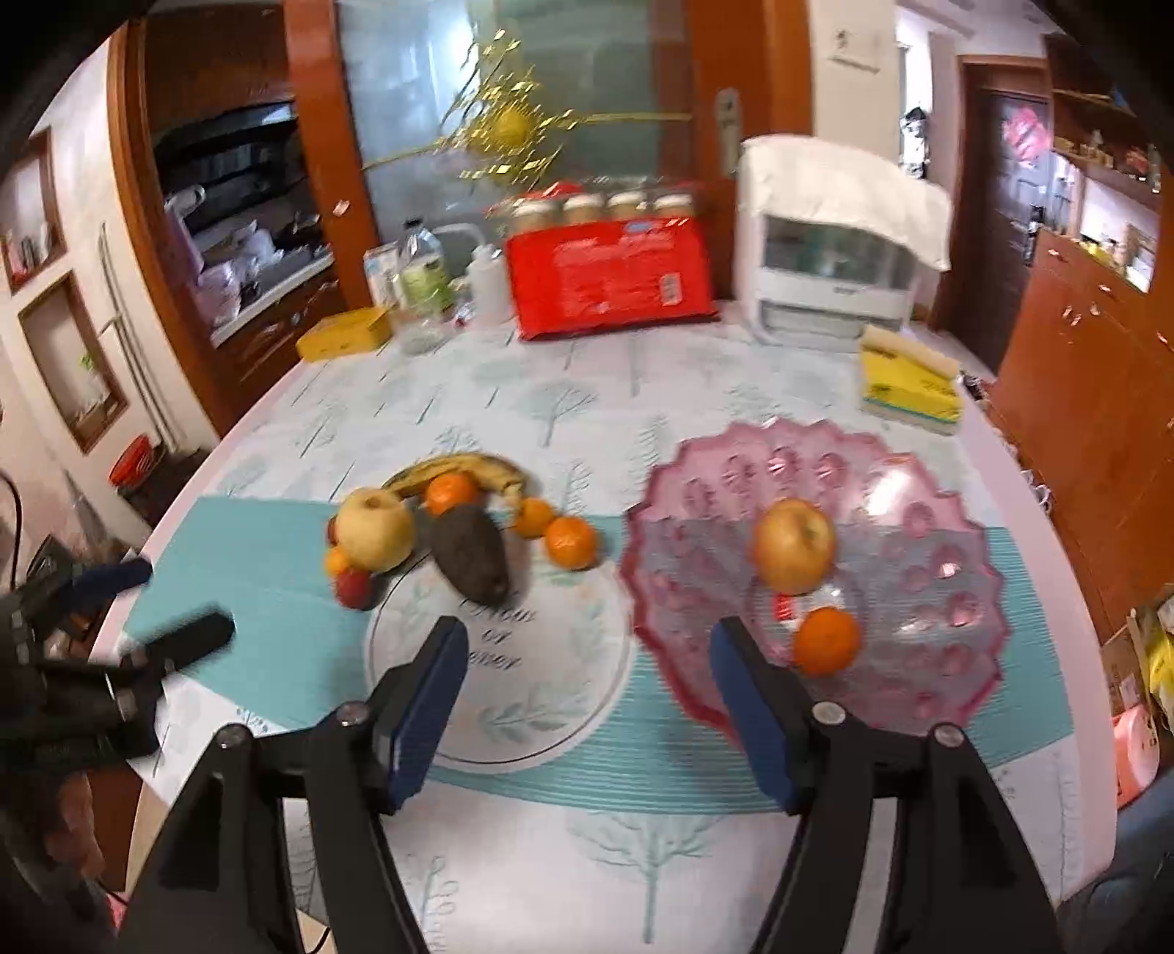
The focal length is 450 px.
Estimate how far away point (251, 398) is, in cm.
122.6
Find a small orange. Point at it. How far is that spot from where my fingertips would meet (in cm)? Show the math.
Where the fingertips would meet: at (592, 628), depth ≈ 12.9 cm
Small orange: at (572, 544), depth ≈ 31.9 cm
Ahead = object depth - fingertip depth = 31.9 - 12.9 = 19.0 cm
Right of the fingertips ≈ -1.2 cm
Down from the fingertips ≈ -0.8 cm
Distance = √(ahead² + right² + down²) = √(19.0² + (-1.2)² + (-0.8)²) = 19.1 cm
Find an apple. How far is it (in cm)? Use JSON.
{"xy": [792, 551], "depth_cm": 26.6}
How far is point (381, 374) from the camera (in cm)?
60.2
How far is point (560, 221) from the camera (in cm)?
53.0
